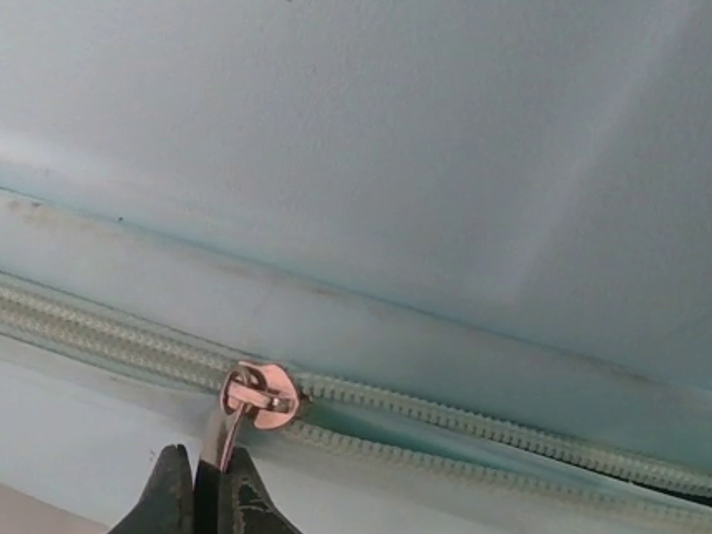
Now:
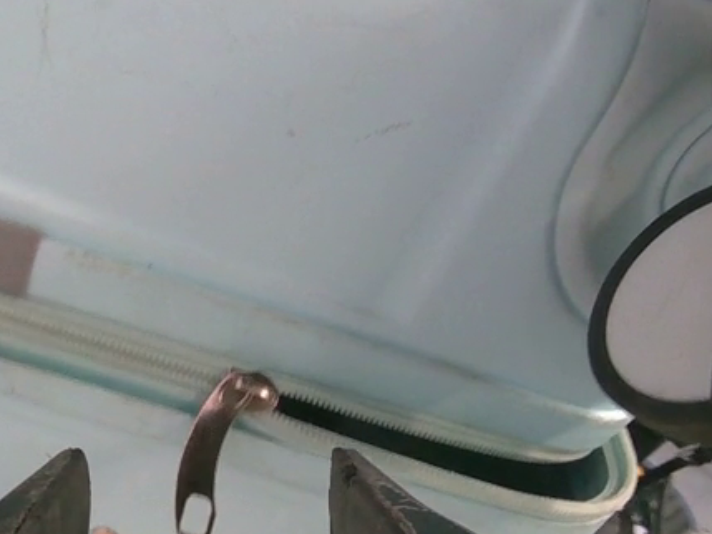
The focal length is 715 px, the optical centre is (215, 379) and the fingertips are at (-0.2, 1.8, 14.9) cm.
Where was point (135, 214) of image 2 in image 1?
[104, 148]
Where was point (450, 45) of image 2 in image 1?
out of view
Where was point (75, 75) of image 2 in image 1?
out of view
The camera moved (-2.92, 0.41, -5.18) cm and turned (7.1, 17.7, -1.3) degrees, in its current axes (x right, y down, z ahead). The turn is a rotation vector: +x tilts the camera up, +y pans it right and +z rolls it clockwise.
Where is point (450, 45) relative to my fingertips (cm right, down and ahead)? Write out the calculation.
Match in image 1: out of view, so can't triangulate
Depth ≈ 15.3 cm
Right of the camera = (x - centre x) × depth / focal length = (450 - 215) × 15.3 / 715 = 5.0 cm
Down from the camera = (y - centre y) × depth / focal length = (45 - 379) × 15.3 / 715 = -7.1 cm
From the fingertips = (right, down, depth) - fingertips = (5.0, -7.1, 15.3) - (-0.2, 1.8, 14.9) = (5.2, -8.9, 0.4) cm
Between the fingers? no
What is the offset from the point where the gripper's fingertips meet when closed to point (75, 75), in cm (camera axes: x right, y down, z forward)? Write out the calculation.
Match in image 1: out of view, so can't triangulate
Depth ≈ 15.8 cm
Right of the camera = (x - centre x) × depth / focal length = (75 - 215) × 15.8 / 715 = -3.1 cm
Down from the camera = (y - centre y) × depth / focal length = (75 - 379) × 15.8 / 715 = -6.7 cm
From the fingertips = (right, down, depth) - fingertips = (-3.1, -6.7, 15.8) - (-0.2, 1.8, 14.9) = (-2.9, -8.5, 0.9) cm
Between the fingers? no
